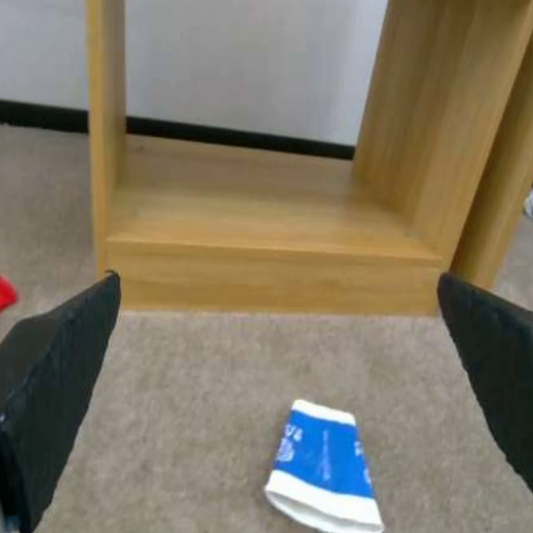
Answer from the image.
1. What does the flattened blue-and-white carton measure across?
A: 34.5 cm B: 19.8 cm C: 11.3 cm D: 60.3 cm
C
